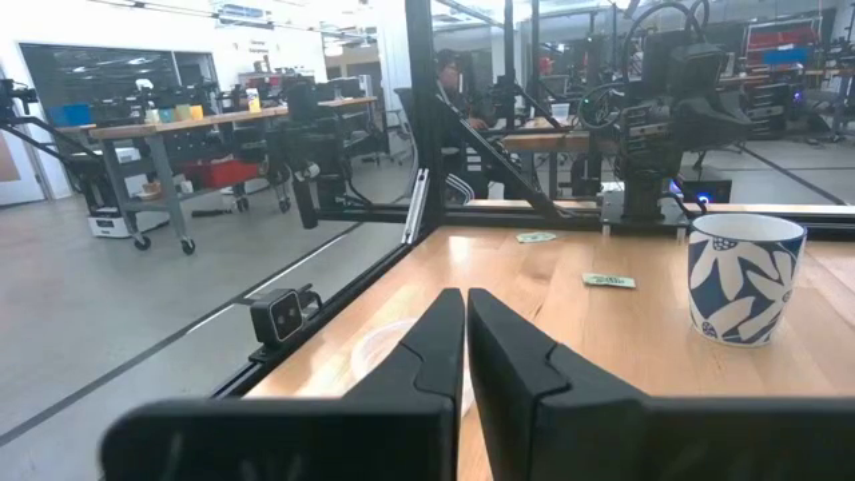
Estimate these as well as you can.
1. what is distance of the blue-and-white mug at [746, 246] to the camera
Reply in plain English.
The blue-and-white mug at [746, 246] has a depth from the camera of 357mm.
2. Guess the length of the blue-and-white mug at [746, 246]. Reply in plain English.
Taking its longest dimension, the blue-and-white mug at [746, 246] measures about 128mm.
